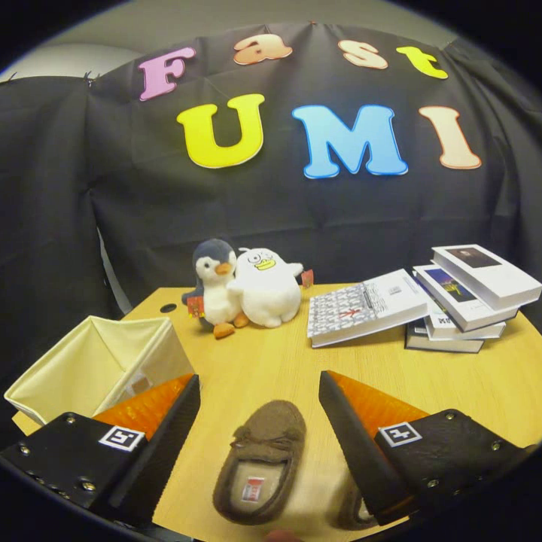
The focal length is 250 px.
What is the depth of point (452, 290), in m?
0.38
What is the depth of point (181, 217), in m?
0.86
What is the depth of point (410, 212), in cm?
67.3
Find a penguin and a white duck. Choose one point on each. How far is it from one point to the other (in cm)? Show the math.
Penguin: pixel (214, 286), depth ≈ 54.8 cm
White duck: pixel (263, 286), depth ≈ 53.6 cm
Difference across the image ≈ 10.9 cm
Depth difference = 54.8 - 53.6 = 1.2 cm
Total distance = √(difference across the image² + depth difference²) = √(10.9² + 1.2²) = 11.0 cm
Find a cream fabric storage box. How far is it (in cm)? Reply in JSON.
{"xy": [102, 365], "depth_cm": 38.8}
